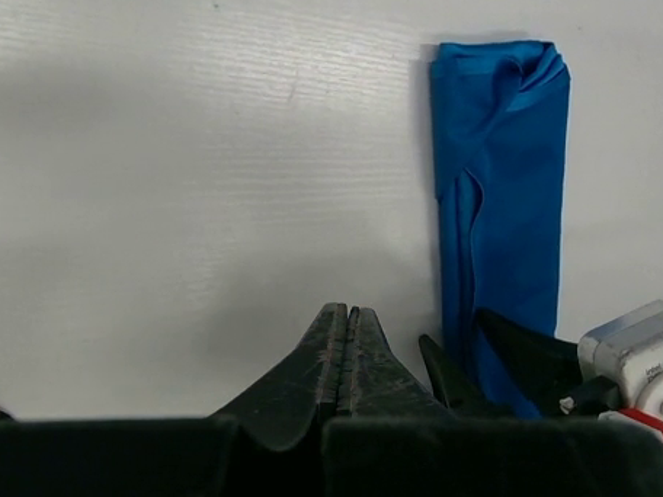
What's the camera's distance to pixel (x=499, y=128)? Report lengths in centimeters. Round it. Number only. 31
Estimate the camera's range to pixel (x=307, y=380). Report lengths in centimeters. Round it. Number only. 9
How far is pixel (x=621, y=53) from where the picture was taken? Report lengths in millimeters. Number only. 358
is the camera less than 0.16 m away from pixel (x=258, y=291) No.
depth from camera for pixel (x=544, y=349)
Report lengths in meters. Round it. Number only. 0.28
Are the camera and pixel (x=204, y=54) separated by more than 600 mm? No.
